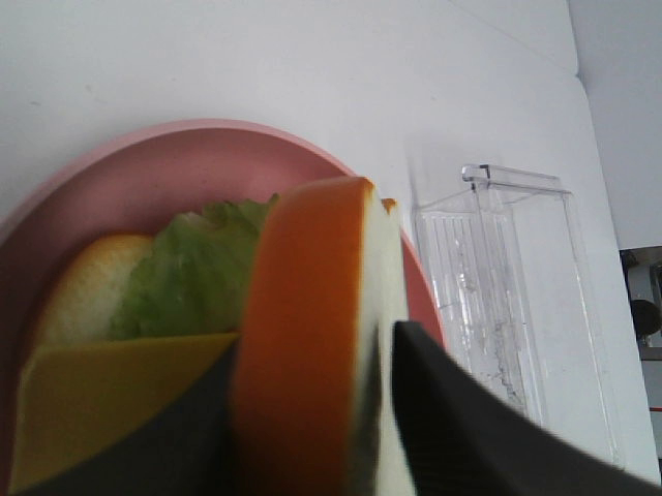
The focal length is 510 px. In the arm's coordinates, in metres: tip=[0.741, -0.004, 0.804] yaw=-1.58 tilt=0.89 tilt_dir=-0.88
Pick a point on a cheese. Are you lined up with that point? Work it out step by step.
Cheese: pixel (104, 404)
Where the gripper would land if lowered vertically: (163, 340)
Error right in the image: about -0.036 m
Error up in the image: about -0.011 m
Image right, in the arm's axes = (cos(yaw), sin(yaw)) = (cos(-1.58), sin(-1.58)) = (-0.009, -1.000)
Image up, in the arm's axes = (-sin(yaw), cos(yaw)) = (1.000, -0.009)
Move = error right * image right + error up * image up = -0.036 * (-0.009, -1.000) + (-0.011) * (1.000, -0.009) = (-0.011, 0.036) m
Target = tip + move = (0.741, -0.004) + (-0.011, 0.036) = (0.730, 0.032) m
Distance to move = sqrt((-0.011)^2 + 0.036^2) = 0.038 m
Lined up (within 0.02 m)? 0.038 >= 0.02, so no
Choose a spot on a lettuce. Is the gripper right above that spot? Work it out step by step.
Lettuce: pixel (198, 269)
Where the gripper would land if lowered vertically: (163, 340)
Error right in the image: about -0.009 m (as if seen from straight overhead; perspective puts the point's pixel right of the landing spot)
Error up in the image: about 0.023 m
Image right, in the arm's axes = (cos(yaw), sin(yaw)) = (cos(-1.58), sin(-1.58)) = (-0.009, -1.000)
Image up, in the arm's axes = (-sin(yaw), cos(yaw)) = (1.000, -0.009)
Move = error right * image right + error up * image up = -0.009 * (-0.009, -1.000) + 0.023 * (1.000, -0.009) = (0.023, 0.009) m
Target = tip + move = (0.741, -0.004) + (0.023, 0.009) = (0.764, 0.005) m
Distance to move = sqrt(0.023^2 + 0.009^2) = 0.025 m
Lined up (within 0.02 m)? 0.025 >= 0.02, so no
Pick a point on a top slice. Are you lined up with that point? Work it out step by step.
Top slice: pixel (301, 342)
Where the gripper would land if lowered vertically: (163, 340)
Error right in the image: about -0.032 m (as if seen from straight overhead; perspective puts the point's pixel right of the landing spot)
Error up in the image: about 0.007 m
Image right, in the arm's axes = (cos(yaw), sin(yaw)) = (cos(-1.58), sin(-1.58)) = (-0.009, -1.000)
Image up, in the arm's axes = (-sin(yaw), cos(yaw)) = (1.000, -0.009)
Move = error right * image right + error up * image up = -0.032 * (-0.009, -1.000) + 0.007 * (1.000, -0.009) = (0.007, 0.032) m
Target = tip + move = (0.741, -0.004) + (0.007, 0.032) = (0.748, 0.028) m
Distance to move = sqrt(0.007^2 + 0.032^2) = 0.033 m
Lined up (within 0.02 m)? 0.033 >= 0.02, so no
